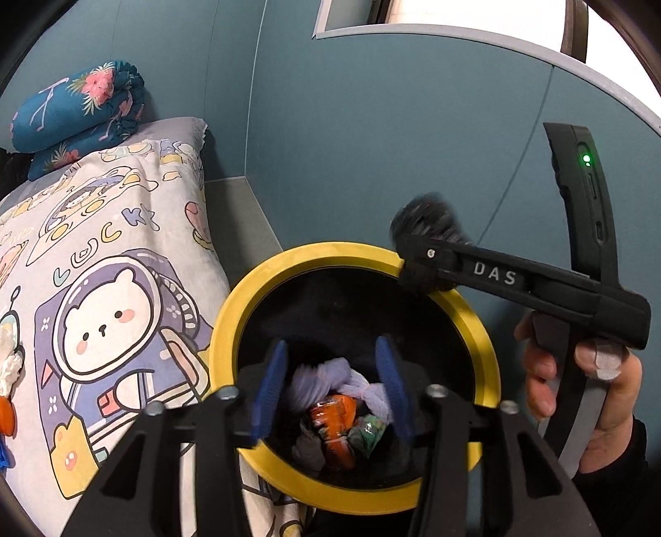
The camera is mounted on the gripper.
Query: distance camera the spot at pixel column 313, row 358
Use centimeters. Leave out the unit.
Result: 34.1
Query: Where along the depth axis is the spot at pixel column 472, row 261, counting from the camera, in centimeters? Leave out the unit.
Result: 11.4
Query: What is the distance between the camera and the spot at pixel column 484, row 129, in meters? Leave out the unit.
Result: 0.245
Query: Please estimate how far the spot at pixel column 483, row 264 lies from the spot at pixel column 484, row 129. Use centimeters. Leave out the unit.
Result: 26.8
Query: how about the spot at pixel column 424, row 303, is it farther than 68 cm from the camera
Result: No.
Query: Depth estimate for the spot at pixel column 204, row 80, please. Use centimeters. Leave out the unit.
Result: 94.6
